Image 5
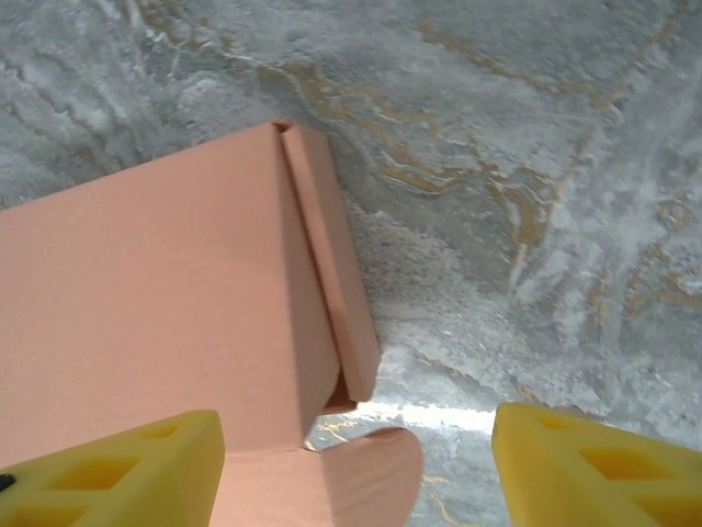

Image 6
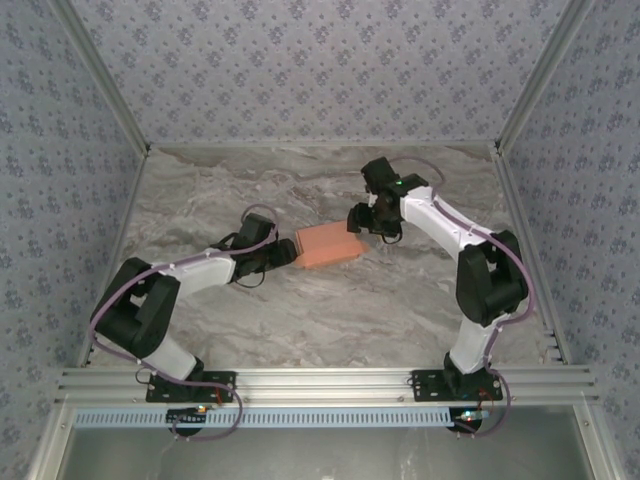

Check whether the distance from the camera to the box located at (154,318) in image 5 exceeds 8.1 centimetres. yes
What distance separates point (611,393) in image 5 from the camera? Point (611,393) in image 5 sits about 17.2 centimetres away.
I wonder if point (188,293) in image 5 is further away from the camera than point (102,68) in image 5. no
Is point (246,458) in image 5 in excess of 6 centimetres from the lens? yes
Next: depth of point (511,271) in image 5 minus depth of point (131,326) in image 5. Looks like 2.5 centimetres.
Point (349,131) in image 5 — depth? 17.6 centimetres or so.
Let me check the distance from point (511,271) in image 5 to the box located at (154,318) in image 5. Around 13.5 centimetres, point to point.
